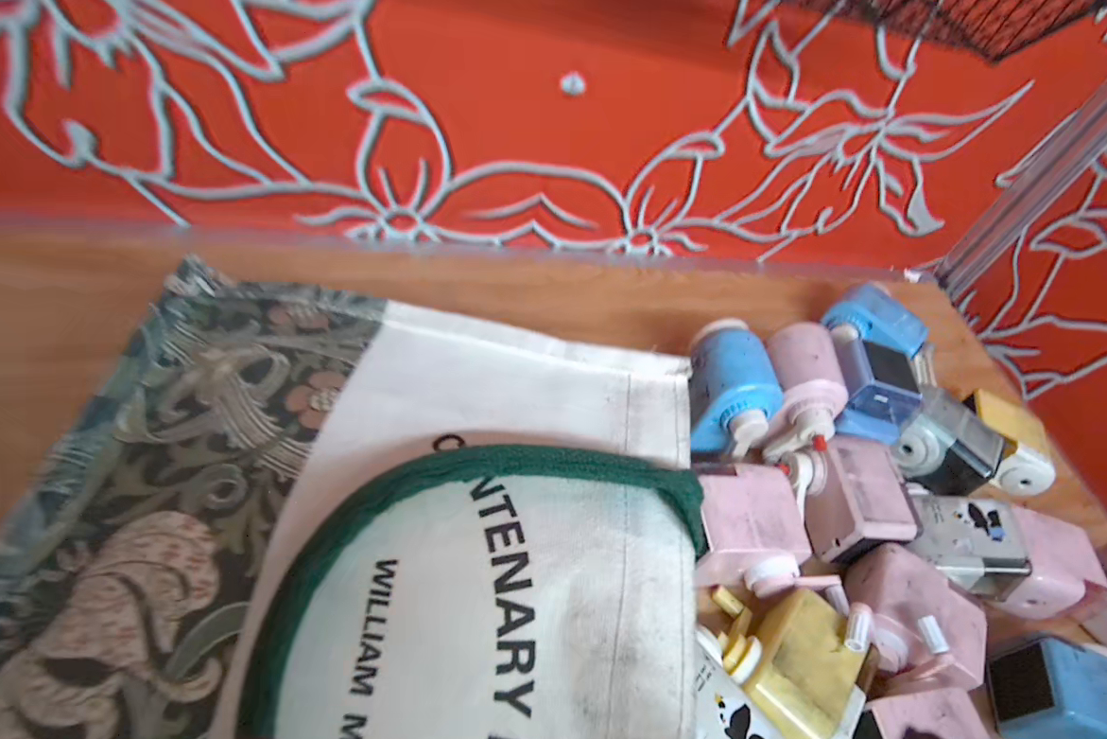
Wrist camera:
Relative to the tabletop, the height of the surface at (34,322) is 0 inches.
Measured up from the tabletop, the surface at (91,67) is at 4 inches.
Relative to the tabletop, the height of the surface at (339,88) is 4 inches.
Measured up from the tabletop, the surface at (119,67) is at 4 inches.
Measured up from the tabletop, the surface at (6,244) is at 0 inches.
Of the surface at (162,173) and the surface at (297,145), the surface at (162,173) is lower.
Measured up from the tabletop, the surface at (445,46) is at 6 inches.
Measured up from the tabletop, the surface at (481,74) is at 5 inches.
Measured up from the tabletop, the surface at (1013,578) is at 2 inches.
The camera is 14 inches above the tabletop.
